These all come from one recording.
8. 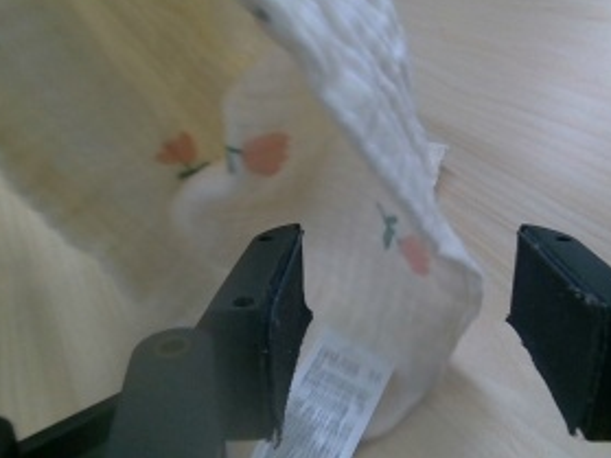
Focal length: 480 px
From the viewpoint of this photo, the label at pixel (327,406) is 0.17 meters away.
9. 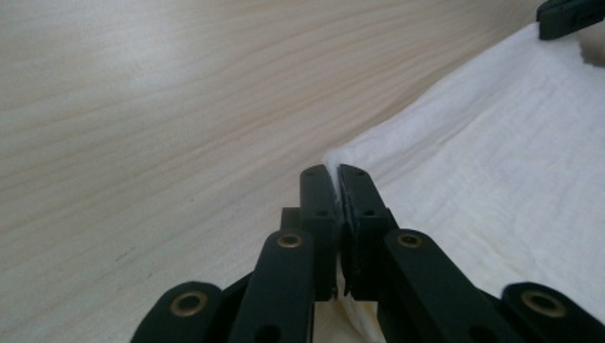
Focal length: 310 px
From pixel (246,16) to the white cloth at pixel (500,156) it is 0.17 meters.
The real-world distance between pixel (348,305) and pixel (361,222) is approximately 0.03 meters.
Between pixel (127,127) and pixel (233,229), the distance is 0.06 meters.
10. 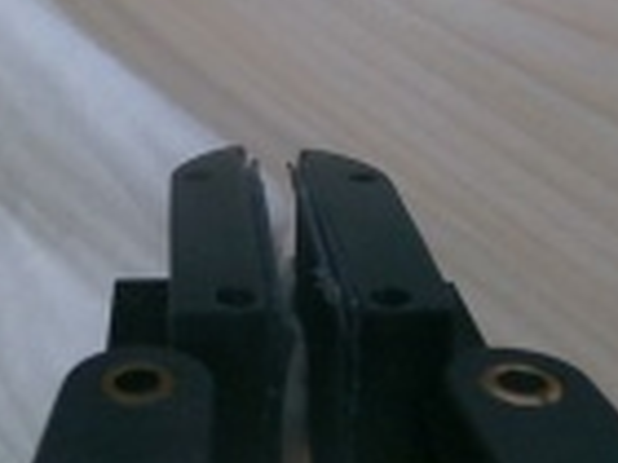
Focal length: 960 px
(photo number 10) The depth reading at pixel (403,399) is 0.08 meters.
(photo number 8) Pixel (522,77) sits 0.28 meters from the camera.
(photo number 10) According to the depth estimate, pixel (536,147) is 0.19 meters from the camera.
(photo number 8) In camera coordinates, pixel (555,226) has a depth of 0.19 meters.
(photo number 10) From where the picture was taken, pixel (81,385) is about 0.07 meters away.
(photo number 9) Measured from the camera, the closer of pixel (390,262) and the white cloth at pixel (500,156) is pixel (390,262).
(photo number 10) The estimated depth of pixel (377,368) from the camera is 0.08 meters.
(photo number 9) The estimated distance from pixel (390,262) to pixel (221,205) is 0.07 meters.
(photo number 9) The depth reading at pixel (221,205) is 0.12 meters.
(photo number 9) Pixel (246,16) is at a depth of 0.19 meters.
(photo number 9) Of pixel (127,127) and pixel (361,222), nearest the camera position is pixel (361,222).
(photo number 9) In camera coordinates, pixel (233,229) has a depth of 0.12 meters.
